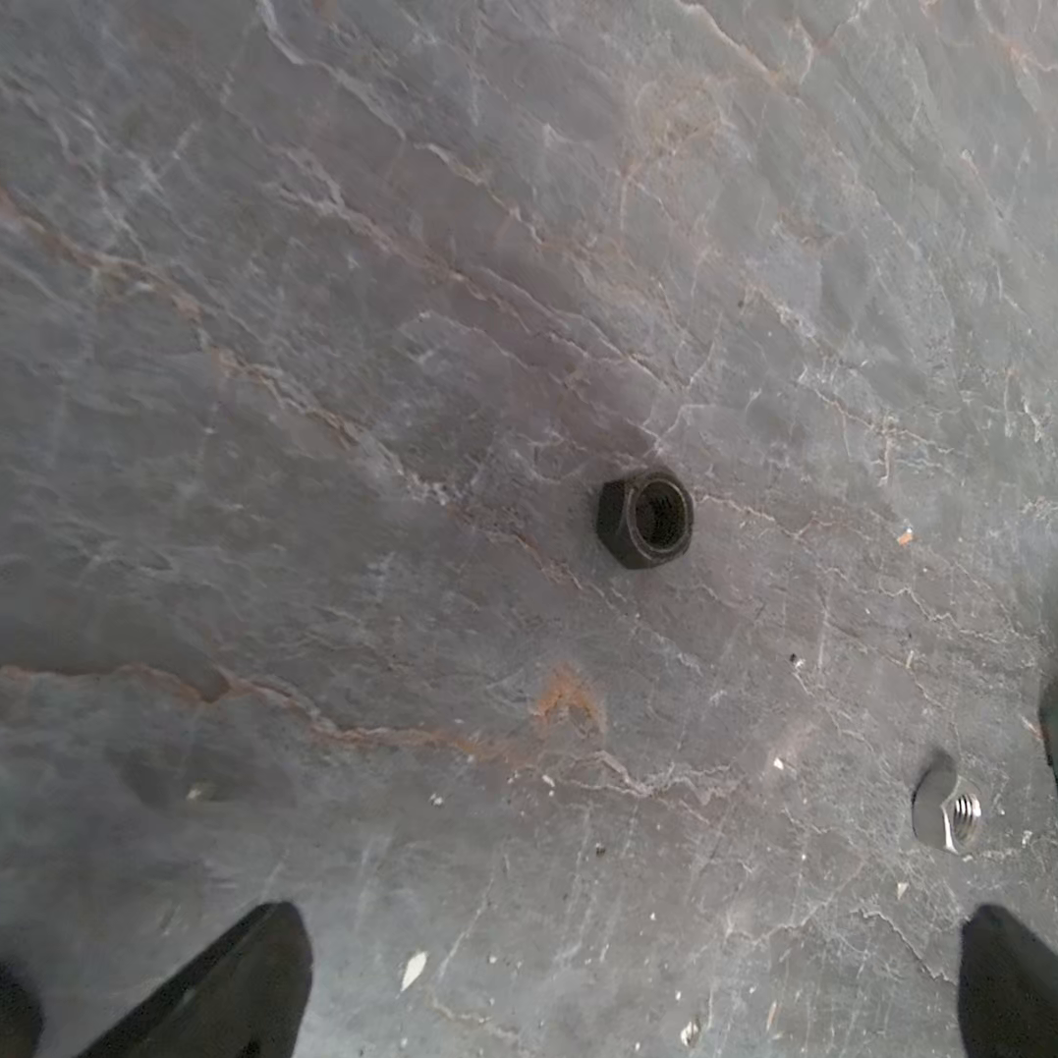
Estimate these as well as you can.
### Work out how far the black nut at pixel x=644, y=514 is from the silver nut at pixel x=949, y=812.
~0.151 meters

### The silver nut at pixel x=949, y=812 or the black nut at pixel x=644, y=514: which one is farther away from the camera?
The silver nut

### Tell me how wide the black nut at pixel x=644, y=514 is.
~0.024 meters

